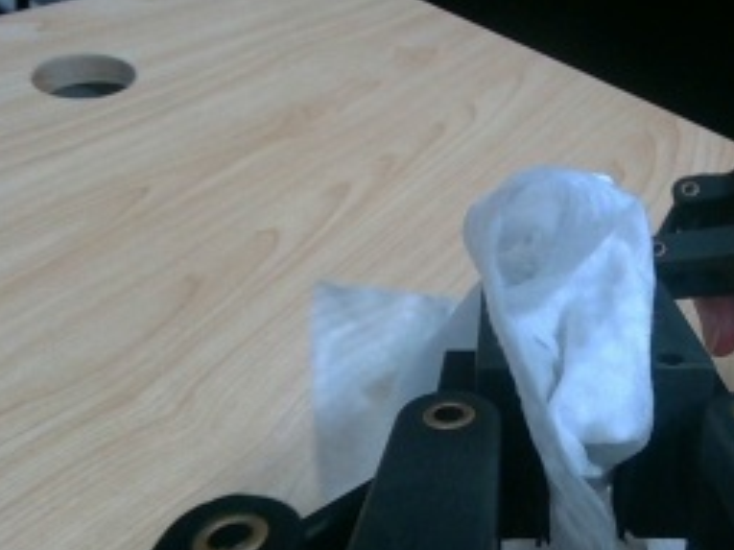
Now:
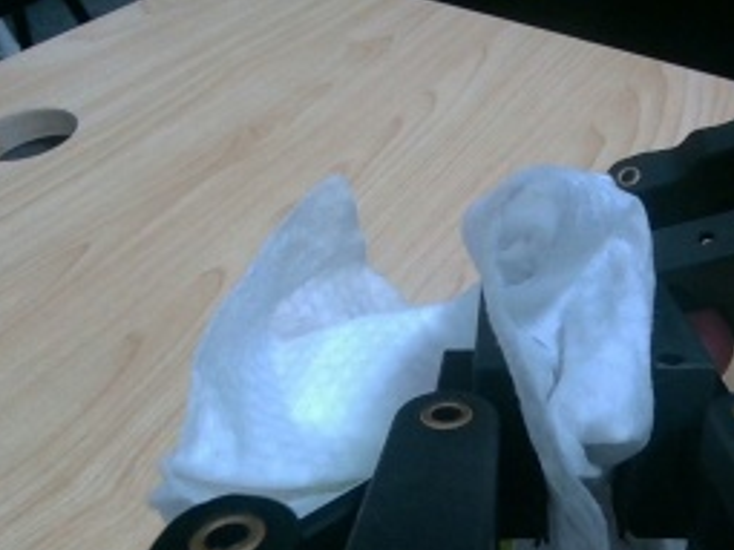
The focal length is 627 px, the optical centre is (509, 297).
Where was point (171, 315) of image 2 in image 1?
[229, 264]
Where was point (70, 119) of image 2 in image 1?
[128, 69]
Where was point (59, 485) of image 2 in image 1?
[123, 399]
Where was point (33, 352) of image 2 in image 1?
[95, 277]
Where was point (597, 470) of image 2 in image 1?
moved
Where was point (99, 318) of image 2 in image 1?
[159, 256]
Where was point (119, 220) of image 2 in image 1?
[178, 170]
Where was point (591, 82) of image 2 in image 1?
[614, 122]
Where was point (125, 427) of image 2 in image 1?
[185, 357]
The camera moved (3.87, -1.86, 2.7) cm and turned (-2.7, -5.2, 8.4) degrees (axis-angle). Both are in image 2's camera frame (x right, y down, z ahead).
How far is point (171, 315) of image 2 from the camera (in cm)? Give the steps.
In image 1: (229, 264)
Lens distortion: small
Corrected for the turn = (229, 264) rotated by (2.7, 5.2, -8.4) degrees = (290, 272)
Disparity in x = 290 - 171 = 119 px
Pixels from centre = 290 - 509 = -219 px
Depth = (focal length * move right - pixels from centre * move ahead) / disparity = (627 * 3.87 - (-219) * 2.7) / 119 = (2426.49 - (-591.3)) / 119 = 3017.79 / 119 = 25.4 cm
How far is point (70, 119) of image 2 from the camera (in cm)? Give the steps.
In image 1: (128, 69)
Lens distortion: small
Corrected for the turn = (128, 69) rotated by (2.7, 5.2, -8.4) degrees = (167, 100)
Disparity in x = 167 - 70 = 97 px
Pixels from centre = 167 - 509 = -342 px
Depth = (focal length * move right - pixels from centre * move ahead) / disparity = (627 * 3.87 - (-342) * 2.7) / 97 = (2426.49 - (-923.4)) / 97 = 3349.89 / 97 = 34.5 cm
